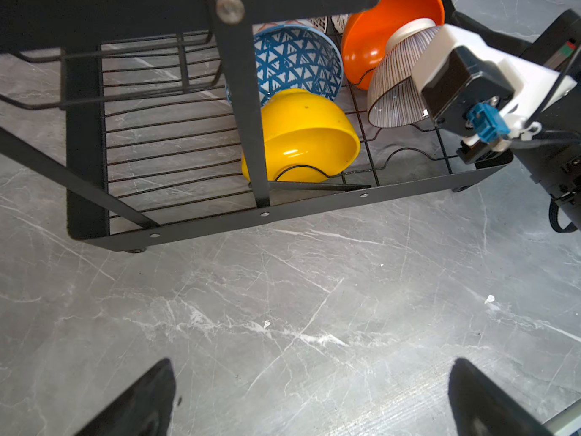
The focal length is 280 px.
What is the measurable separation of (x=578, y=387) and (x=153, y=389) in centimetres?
41.0

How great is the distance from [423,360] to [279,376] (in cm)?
14.6

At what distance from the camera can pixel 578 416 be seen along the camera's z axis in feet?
0.877

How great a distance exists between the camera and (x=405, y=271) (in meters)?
0.303

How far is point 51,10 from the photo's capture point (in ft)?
0.265

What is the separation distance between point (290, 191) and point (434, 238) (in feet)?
0.566

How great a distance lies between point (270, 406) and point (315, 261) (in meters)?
0.134

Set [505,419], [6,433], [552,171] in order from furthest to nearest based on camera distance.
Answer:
[6,433], [552,171], [505,419]

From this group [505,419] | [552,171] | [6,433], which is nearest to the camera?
[505,419]

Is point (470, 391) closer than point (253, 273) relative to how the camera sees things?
Yes

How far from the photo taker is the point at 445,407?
27.0 cm

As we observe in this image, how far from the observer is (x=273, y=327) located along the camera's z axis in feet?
0.949

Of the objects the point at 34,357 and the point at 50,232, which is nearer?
the point at 34,357

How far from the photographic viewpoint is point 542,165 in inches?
7.34

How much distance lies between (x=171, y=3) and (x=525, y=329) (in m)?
0.394

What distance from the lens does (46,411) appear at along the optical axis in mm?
271

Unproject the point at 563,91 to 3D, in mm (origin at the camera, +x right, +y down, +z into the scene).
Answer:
(173, -75, 163)

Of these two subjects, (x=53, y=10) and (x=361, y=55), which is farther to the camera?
(x=361, y=55)

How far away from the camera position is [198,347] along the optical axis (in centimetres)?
28.5

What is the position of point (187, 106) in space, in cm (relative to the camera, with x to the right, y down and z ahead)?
(-12.1, -12.4, 34.9)

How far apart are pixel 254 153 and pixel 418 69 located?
0.354 feet

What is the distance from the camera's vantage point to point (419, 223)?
0.318m

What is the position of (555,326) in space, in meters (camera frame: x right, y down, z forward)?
(0.293, 0.112, 0.289)
